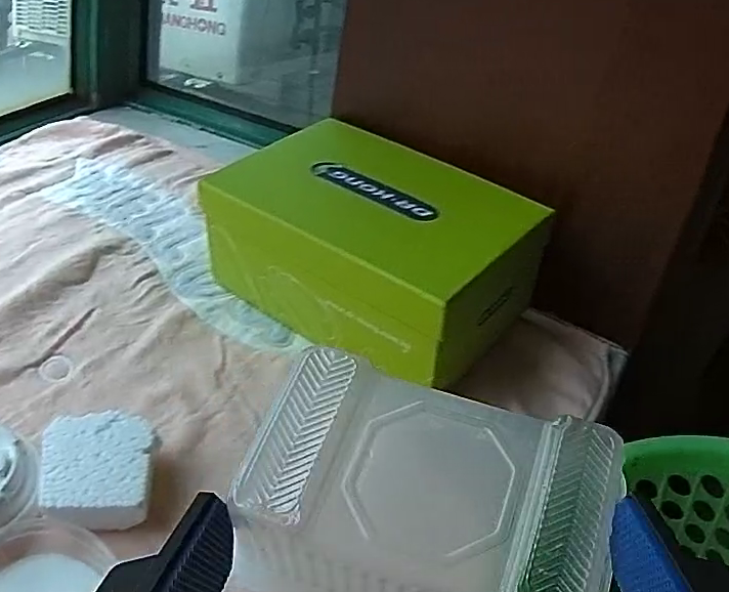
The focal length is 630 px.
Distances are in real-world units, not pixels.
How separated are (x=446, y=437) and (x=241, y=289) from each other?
1.119 ft

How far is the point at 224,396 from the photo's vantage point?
378 millimetres

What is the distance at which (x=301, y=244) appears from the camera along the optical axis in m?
0.384

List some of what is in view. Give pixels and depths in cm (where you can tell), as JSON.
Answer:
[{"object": "clear lid", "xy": [29, 581]}, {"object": "rough foam block", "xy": [97, 480], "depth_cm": 28.5}, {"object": "clear plastic container", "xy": [419, 512]}]

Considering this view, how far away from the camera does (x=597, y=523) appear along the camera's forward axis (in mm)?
128

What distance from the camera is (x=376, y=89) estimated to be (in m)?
0.487

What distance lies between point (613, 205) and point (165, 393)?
1.072 ft

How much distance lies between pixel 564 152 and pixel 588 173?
2.3 cm

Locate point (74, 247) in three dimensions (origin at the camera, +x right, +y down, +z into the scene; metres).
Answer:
(-0.246, -0.044, 0.493)

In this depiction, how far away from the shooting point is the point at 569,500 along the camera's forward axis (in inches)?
5.16

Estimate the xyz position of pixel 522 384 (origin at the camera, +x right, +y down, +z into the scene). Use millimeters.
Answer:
(105, 59, 409)

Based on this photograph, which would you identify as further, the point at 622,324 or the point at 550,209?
the point at 622,324

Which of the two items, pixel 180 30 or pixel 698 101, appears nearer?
pixel 698 101

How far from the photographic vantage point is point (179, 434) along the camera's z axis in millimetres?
348

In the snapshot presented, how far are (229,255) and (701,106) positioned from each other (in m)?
0.340

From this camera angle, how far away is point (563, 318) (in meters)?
0.479

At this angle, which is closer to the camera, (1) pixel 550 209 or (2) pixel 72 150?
(1) pixel 550 209

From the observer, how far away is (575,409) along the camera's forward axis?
1.287ft
